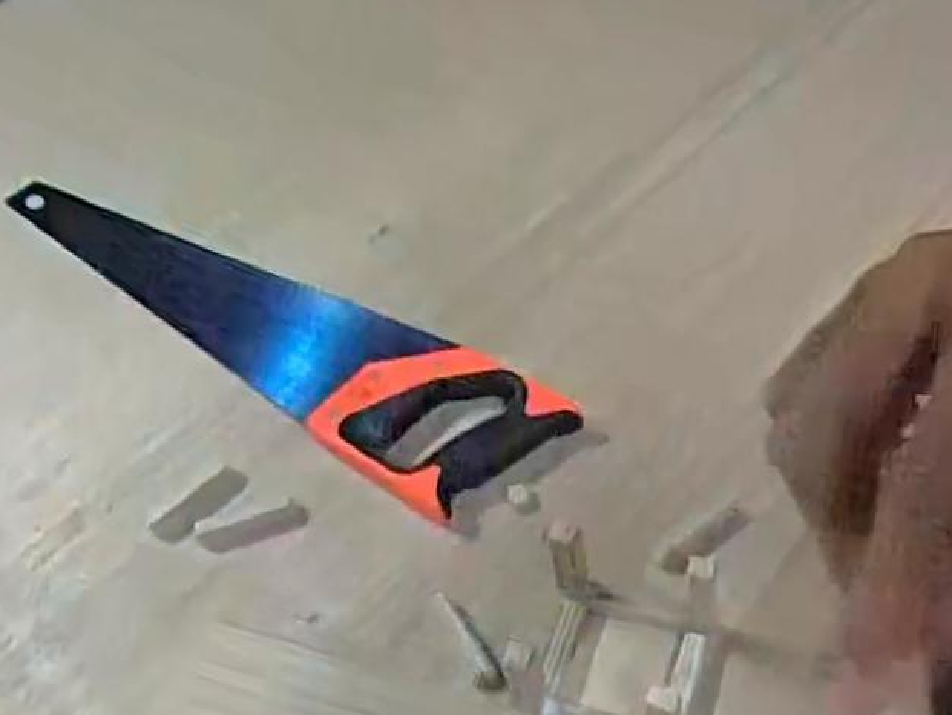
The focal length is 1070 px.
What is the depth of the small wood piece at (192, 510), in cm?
68.5
